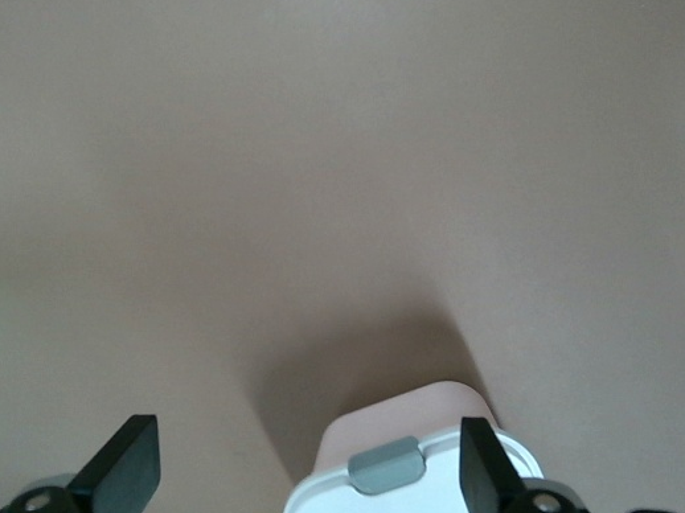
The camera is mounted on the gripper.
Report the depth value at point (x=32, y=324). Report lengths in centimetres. 59.0 cm
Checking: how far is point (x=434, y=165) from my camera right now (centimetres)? 52.0 cm
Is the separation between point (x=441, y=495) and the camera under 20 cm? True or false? false
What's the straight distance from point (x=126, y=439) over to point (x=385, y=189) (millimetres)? 424 mm
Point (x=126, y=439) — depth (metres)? 0.133 m
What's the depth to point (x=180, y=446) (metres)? 0.621 m
